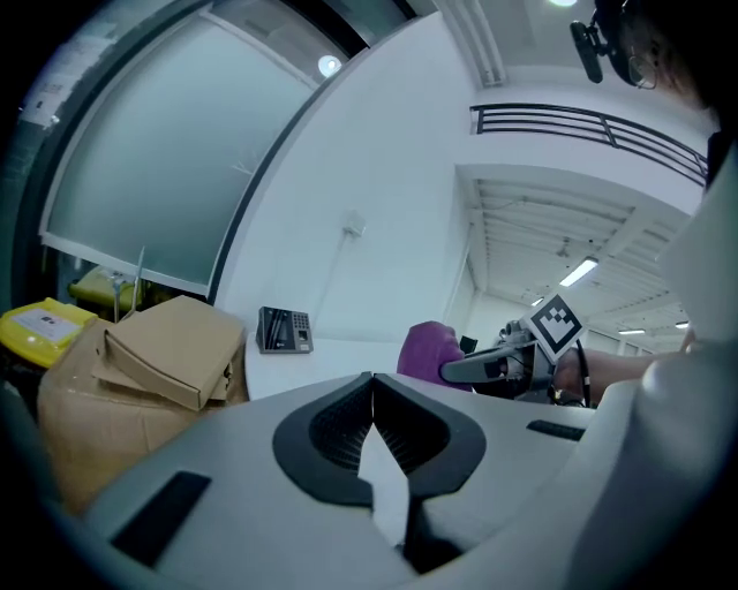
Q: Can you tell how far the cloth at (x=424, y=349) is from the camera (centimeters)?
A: 23.9 cm
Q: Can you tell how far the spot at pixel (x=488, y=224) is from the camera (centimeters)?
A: 241.9 cm
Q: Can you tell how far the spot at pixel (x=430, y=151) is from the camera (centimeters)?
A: 101.3 cm
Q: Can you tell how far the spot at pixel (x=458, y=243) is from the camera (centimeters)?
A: 201.1 cm
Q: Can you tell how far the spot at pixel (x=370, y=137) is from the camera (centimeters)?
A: 62.9 cm
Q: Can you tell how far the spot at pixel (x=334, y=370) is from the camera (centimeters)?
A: 47.3 cm
